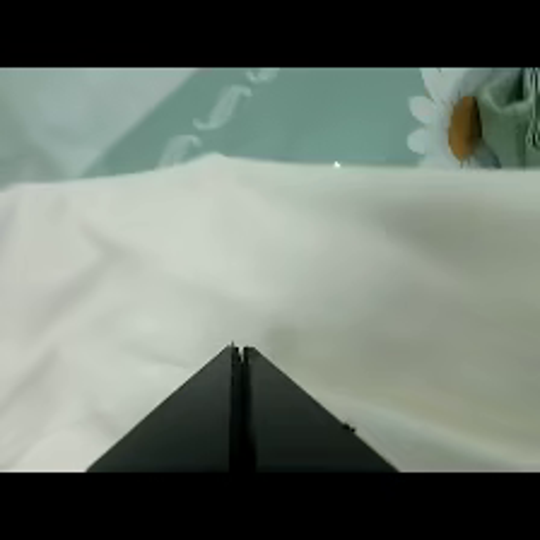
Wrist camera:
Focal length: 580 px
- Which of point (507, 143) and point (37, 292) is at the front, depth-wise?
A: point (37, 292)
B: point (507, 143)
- A
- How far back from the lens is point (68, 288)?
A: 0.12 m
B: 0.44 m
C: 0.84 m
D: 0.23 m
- D
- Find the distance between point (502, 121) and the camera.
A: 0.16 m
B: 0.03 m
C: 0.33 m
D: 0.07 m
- C
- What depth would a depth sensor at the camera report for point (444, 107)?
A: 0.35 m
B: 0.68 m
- A
